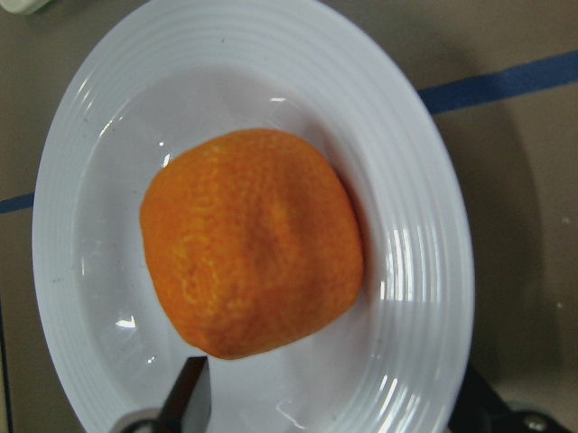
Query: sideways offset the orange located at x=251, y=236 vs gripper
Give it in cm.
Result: 2.2 cm to the left, more or less.
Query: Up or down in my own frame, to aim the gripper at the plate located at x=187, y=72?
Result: You'd move up.
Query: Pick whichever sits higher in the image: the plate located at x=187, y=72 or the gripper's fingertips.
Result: The plate located at x=187, y=72 is higher in the image.
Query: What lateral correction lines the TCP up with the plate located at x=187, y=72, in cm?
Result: About 5.6 cm to the left.
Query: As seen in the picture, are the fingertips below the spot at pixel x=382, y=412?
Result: No.
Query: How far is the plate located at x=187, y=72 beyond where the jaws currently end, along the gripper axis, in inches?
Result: 1.2 in ahead.
